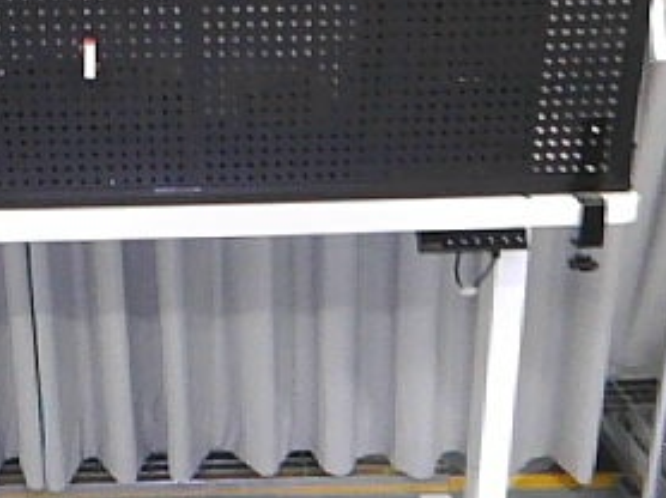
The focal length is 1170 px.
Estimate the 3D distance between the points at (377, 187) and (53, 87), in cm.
38.2
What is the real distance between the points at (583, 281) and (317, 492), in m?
0.653
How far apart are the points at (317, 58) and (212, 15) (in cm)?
12.7
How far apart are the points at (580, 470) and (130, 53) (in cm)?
144.0
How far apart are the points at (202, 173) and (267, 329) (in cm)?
87.6
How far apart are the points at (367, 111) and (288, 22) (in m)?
0.135
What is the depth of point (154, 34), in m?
1.261
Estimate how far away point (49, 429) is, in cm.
219.6
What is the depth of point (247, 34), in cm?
127.0
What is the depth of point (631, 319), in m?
2.422
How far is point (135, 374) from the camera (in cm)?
226.1
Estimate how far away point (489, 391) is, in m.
1.727
